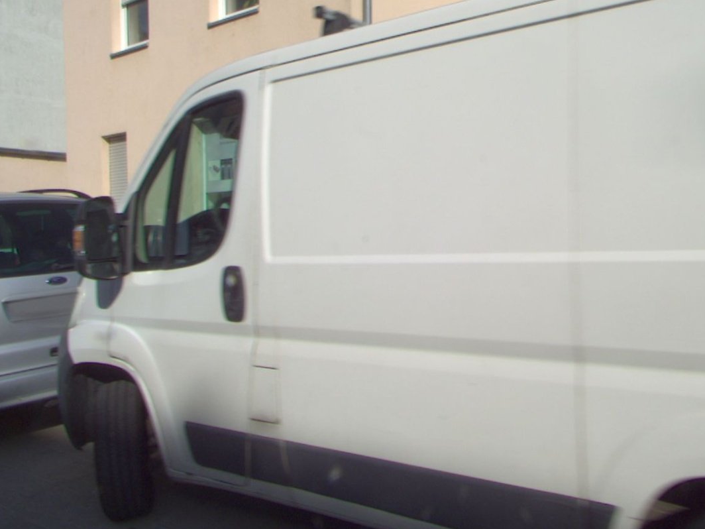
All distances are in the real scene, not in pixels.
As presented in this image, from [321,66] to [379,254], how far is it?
741 mm

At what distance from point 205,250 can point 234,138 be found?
19.2 inches

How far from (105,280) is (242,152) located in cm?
96

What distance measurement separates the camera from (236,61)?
2.75m

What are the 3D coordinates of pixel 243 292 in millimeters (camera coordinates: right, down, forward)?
(-425, 104, 2653)

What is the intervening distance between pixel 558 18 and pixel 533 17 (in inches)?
3.3

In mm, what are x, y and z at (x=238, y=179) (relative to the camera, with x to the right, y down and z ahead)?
(-450, -331, 2679)

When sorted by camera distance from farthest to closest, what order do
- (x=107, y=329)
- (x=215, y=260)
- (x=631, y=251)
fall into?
(x=107, y=329), (x=215, y=260), (x=631, y=251)

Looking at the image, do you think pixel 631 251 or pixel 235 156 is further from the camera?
pixel 235 156

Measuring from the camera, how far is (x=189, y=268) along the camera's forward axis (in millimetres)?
2955

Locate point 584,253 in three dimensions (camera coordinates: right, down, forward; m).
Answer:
(0.67, -0.03, 1.83)

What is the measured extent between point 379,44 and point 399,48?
7cm

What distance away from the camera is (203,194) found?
268 centimetres

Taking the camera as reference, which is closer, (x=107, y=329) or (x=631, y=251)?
(x=631, y=251)

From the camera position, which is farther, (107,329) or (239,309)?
(107,329)

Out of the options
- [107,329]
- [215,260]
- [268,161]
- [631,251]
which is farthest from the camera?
[107,329]

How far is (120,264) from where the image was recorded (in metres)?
3.24

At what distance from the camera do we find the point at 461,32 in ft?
6.75

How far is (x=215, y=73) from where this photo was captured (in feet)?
9.36

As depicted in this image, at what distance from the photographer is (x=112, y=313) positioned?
11.0 feet

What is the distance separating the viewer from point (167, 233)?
3.13 meters

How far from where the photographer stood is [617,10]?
1.75m

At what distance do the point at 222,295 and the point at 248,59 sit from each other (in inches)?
37.3
